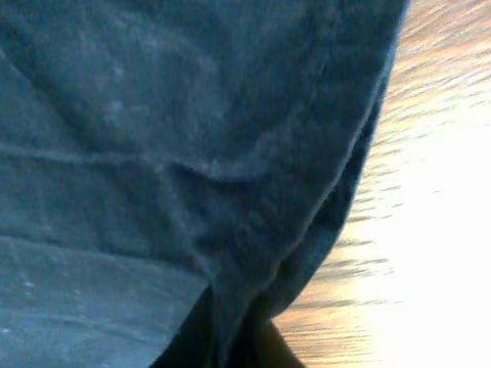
Prompt: Along the direction of approach, how far does the black garment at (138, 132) lie ahead of the tips? Answer in a sentence.
Response: In the pointing direction, the distance still to close between the jaws and the black garment is 1.0 inches.

Prompt: By how much, and which way, is the black garment off to the side of the gripper? Answer in a sentence.
Response: The sideways correction needed to align the end effector with the black garment is 1.0 inches left.

Prompt: The black garment: how far above or below the gripper axis, as the wrist camera sees it? Answer in a sentence.
Response: The end-effector-frame vertical offset from the gripper line to the black garment comes out to 1.7 inches up.

